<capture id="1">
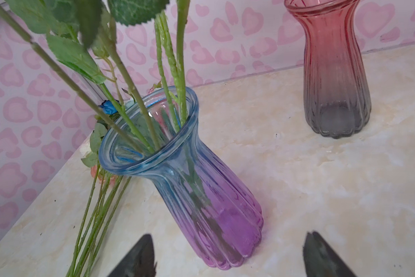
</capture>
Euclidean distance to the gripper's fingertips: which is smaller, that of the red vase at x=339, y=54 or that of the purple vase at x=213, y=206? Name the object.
the purple vase
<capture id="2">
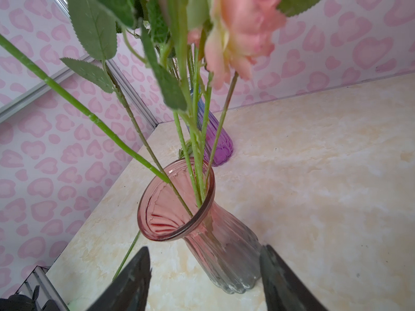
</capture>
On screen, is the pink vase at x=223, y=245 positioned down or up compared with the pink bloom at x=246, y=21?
down
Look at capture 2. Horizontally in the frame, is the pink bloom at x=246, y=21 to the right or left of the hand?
right
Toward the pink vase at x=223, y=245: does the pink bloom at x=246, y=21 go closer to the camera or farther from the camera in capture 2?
farther
